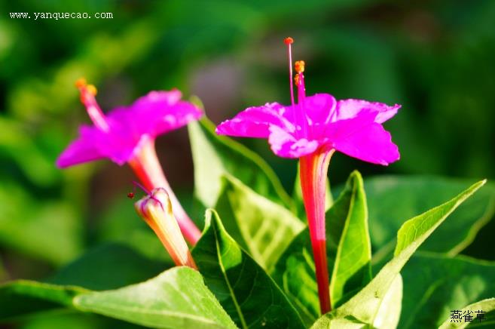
The real-world distance between the green leaf at column 337, row 254 and the flower center at column 300, row 93 is approximately 3 cm.
The span of the red stem at column 317, row 216 along its longest direction is 3 cm.
Measured in 3D, the distance from the red stem at column 317, row 216 to the flower bud at column 165, row 225 is 3 cm.
Tip to tip, the flower center at column 300, row 93 measures about 2 cm.
The range from the camera to the flower center at column 300, row 93 is 20 cm.
